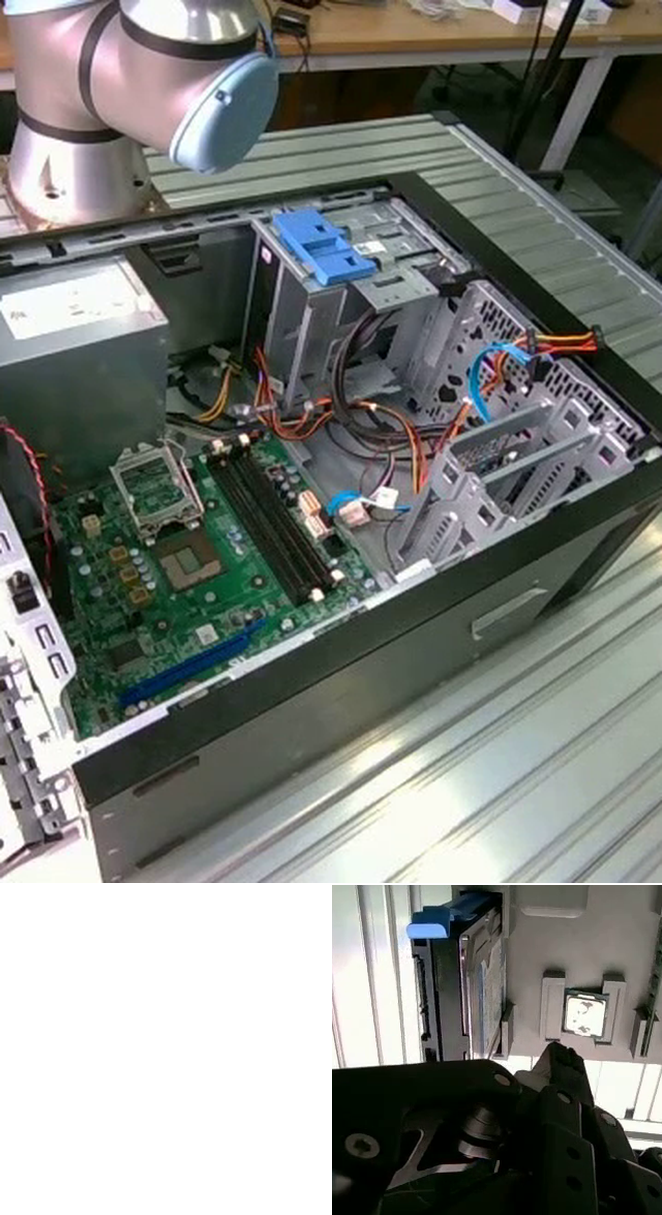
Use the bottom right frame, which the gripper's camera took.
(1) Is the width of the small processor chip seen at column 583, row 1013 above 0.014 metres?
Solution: yes
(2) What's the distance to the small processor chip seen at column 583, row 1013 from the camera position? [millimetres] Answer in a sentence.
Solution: The depth of the small processor chip seen at column 583, row 1013 is 333 millimetres.
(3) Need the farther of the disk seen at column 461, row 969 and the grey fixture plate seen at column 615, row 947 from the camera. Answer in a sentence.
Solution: In terms of distance to the camera, between the disk seen at column 461, row 969 and the grey fixture plate seen at column 615, row 947 the larger belongs to the grey fixture plate.
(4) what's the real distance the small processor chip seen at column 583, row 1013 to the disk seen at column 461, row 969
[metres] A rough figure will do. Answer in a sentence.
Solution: Measured in 3D, the distance from the small processor chip seen at column 583, row 1013 to the disk seen at column 461, row 969 is 0.17 metres.
